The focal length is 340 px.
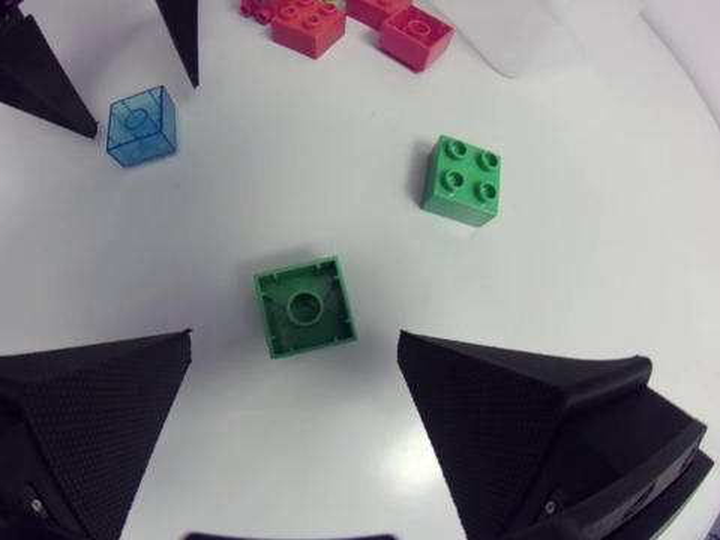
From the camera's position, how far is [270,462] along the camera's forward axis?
0.422ft

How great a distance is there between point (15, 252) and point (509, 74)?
331 mm

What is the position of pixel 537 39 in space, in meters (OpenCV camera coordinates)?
(0.108, -0.124, 0.141)

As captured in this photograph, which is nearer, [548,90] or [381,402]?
[381,402]

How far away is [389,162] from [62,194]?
0.601ft

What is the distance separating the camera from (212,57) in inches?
6.31

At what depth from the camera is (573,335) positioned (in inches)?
6.18

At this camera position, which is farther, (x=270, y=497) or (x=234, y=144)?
(x=234, y=144)

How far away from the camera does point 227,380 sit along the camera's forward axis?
13.3 cm

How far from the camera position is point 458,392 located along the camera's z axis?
3.00 inches

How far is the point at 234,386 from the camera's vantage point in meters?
0.13

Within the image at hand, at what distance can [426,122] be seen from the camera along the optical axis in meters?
0.17

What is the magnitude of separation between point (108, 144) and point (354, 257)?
5.13 inches

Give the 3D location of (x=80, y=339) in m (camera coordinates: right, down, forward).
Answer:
(-0.136, 0.038, 0.124)

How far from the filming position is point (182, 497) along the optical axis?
11.9 centimetres

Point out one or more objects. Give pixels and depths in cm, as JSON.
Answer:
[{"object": "red bricks", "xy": [416, 35], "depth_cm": 15.5}, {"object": "green bricks", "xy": [305, 306], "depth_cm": 12.8}]

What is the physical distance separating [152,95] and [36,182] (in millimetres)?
101

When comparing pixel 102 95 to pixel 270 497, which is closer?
pixel 270 497
